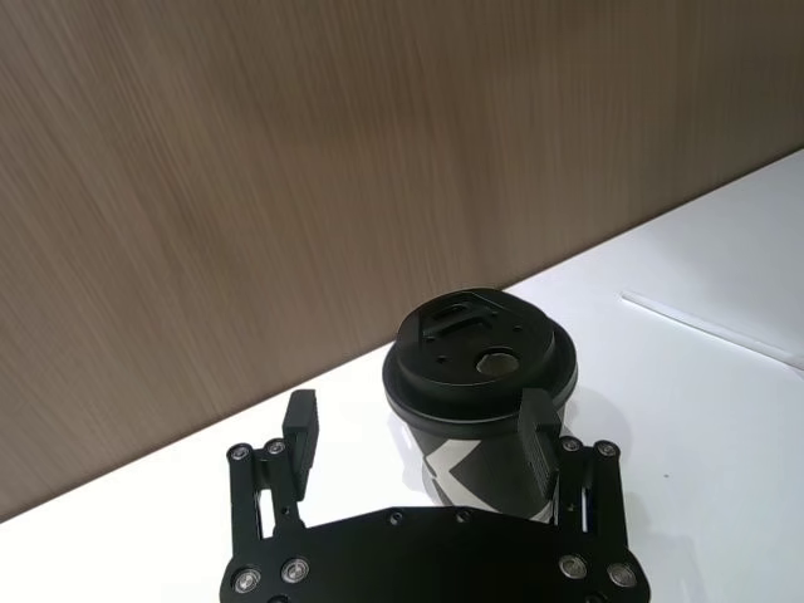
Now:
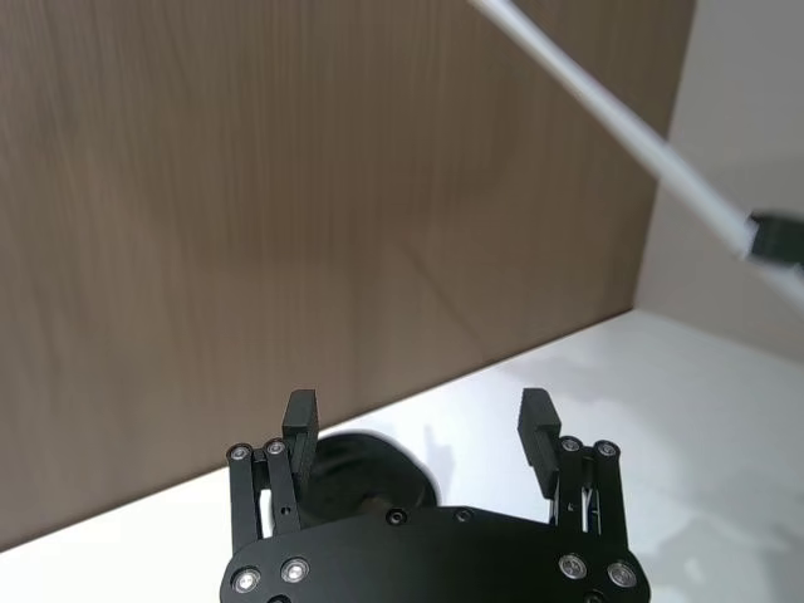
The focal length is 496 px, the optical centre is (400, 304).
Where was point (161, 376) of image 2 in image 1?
[275, 269]
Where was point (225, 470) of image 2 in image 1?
[357, 359]
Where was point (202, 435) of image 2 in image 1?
[328, 326]
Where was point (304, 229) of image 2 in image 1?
[391, 86]
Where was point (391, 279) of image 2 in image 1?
[502, 133]
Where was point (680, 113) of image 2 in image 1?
out of view
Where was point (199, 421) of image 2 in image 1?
[322, 312]
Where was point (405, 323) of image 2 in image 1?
[527, 184]
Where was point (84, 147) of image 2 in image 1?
[141, 31]
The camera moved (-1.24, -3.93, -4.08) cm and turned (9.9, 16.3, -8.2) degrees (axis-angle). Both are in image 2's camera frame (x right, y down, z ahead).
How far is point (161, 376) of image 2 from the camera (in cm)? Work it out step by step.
In image 1: (275, 269)
Lens distortion: small
Without the rotation = (275, 269) rotated by (-9.9, -16.3, 8.2) degrees = (110, 326)
Disparity in x = 110 - 161 = -51 px
Pixels from centre = 110 - 400 = -290 px
Depth = (focal length · move right - pixels from centre · move ahead) / disparity = (496 · (-1.24) - (-290) · (-4.08)) / (-51) = (-615.04 - 1183.2) / (-51) = -1798.24 / (-51) = 35.3 cm
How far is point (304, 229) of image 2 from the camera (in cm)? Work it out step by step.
In image 1: (391, 86)
Lens distortion: small
Without the rotation = (391, 86) rotated by (-9.9, -16.3, 8.2) degrees = (275, 167)
Disparity in y = 167 - 229 = -62 px
Pixels from centre = 167 - 304 = -137 px
Depth = (focal length · move down - pixels from centre · move ahead) / disparity = (496 · (-3.93) - (-137) · (-4.08)) / (-62) = (-1949.28 - 558.96) / (-62) = -2508.24 / (-62) = 40.5 cm
